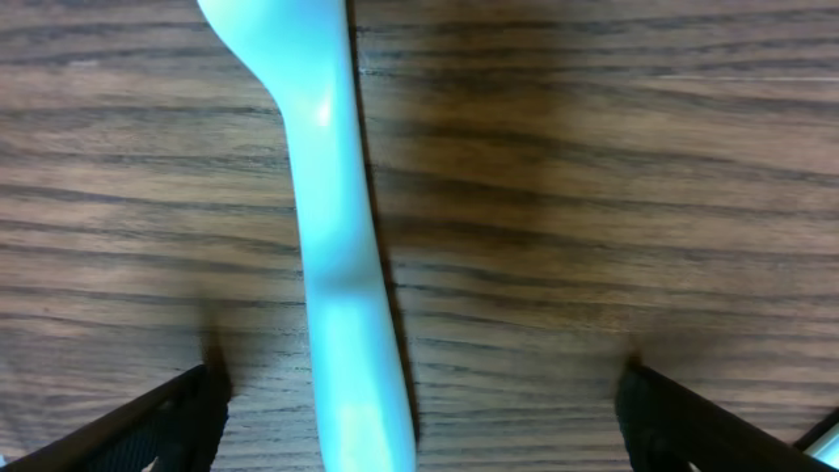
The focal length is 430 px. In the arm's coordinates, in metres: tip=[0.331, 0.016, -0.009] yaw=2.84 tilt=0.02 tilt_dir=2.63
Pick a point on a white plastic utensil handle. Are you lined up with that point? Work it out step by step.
White plastic utensil handle: at (286, 37)
Going straight down, the gripper lands at: (414, 390)
Gap right in the picture ~ -0.020 m
Gap up in the picture ~ 0.072 m
Picture right, in the arm's axes = (cos(yaw), sin(yaw)) = (cos(2.84), sin(2.84)) = (-0.955, 0.297)
Picture up, in the arm's axes = (-sin(yaw), cos(yaw)) = (-0.297, -0.955)
Move = gap right * picture right + gap up * picture up = -0.020 * (-0.955, 0.297) + 0.072 * (-0.297, -0.955) = (-0.002, -0.075) m
Target = tip + move = (0.331, 0.016) + (-0.002, -0.075) = (0.329, -0.059) m
Distance to move = sqrt((-0.002)**2 + (-0.075)**2) = 0.075 m
Lined up (within 0.02 m)? 0.075 >= 0.02, so no
